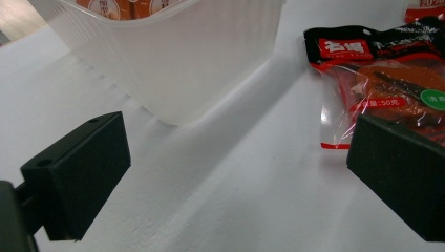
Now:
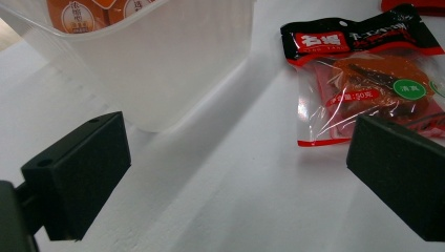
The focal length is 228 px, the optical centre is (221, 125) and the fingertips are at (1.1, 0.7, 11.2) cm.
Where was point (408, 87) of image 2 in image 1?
[436, 97]
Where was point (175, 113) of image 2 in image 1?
[198, 108]
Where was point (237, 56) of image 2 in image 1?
[261, 56]
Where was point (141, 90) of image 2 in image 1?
[169, 82]
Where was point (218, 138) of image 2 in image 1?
[240, 135]
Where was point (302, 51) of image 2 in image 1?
[325, 57]
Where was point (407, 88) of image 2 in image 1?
[435, 98]
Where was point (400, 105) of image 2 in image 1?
[427, 115]
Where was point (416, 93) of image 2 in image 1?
[443, 104]
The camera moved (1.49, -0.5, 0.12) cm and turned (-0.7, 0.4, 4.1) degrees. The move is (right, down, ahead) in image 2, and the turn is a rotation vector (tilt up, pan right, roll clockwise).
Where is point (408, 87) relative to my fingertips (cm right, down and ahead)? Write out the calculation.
In image 1: (436, 97)
Lens distortion: small
Corrected for the turn = (436, 97) rotated by (0.7, -0.4, -4.1) degrees = (431, 79)
Parallax in x = 431 - 408 = 23 px
Pixels from centre = 431 - 221 = 210 px
Depth = (focal length * move right - pixels from centre * move ahead) / parallax = (228 * 1.49 - 210 * 0.12) / 23 = (339.72 - 25.2) / 23 = 314.52 / 23 = 13.7 cm
Right of the camera ≈ 11.4 cm
Down from the camera ≈ -2.3 cm
Offset = (right, down, depth) - fingertips = (11.4, -2.3, 13.7) - (1.1, 0.7, 11.2) = (10.3, -3.0, 2.5) cm
Between the fingers? no
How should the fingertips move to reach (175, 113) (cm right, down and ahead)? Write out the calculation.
In image 1: (198, 108)
Lens distortion: small
Corrected for the turn = (198, 108) rotated by (0.7, -0.4, -4.1) degrees = (195, 107)
Parallax in x = 195 - 175 = 20 px
Pixels from centre = 195 - 221 = -26 px
Depth = (focal length * move right - pixels from centre * move ahead) / parallax = (228 * 1.49 - (-26) * 0.12) / 20 = (339.72 - (-3.12)) / 20 = 342.84 / 20 = 17.1 cm
Right of the camera = (x - centre x) * depth / focal length = (175 - 221) * 17.1 / 228 = -3.5 cm
Down from the camera = (y - centre y) * depth / focal length = (113 - 125) * 17.1 / 228 = -0.9 cm
Offset = (right, down, depth) - fingertips = (-3.5, -0.9, 17.1) - (1.1, 0.7, 11.2) = (-4.6, -1.6, 5.9) cm
Between the fingers? no
